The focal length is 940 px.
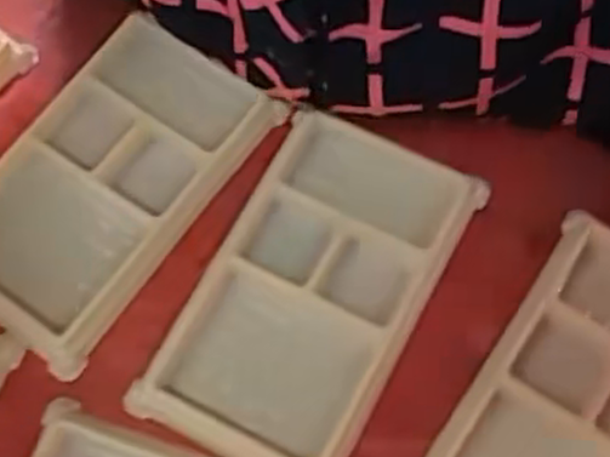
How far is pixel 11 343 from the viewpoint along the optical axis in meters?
0.336

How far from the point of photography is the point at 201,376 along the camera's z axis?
345 millimetres

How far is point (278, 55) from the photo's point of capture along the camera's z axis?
322 mm

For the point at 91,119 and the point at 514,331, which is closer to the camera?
the point at 514,331

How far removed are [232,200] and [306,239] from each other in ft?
0.108

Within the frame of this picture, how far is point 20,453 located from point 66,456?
18mm

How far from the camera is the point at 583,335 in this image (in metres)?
0.338

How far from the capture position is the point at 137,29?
38.6 cm

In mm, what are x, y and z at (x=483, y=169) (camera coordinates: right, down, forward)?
(70, -23, 373)

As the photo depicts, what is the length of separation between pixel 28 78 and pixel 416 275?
0.585ft

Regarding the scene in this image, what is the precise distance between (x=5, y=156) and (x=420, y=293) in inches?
6.59

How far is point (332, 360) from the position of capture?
335 millimetres

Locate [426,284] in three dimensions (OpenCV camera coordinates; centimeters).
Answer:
(4.5, 2.1, 34.8)

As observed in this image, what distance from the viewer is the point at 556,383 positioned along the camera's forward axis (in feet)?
1.096

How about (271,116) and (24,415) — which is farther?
(271,116)

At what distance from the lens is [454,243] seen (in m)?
0.356

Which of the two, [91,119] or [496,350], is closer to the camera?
[496,350]

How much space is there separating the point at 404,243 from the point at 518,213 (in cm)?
5.1

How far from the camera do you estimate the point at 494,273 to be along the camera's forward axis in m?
0.353

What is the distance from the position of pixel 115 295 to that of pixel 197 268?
33 mm

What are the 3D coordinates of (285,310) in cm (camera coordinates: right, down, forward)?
(-0.7, 3.0, 34.4)
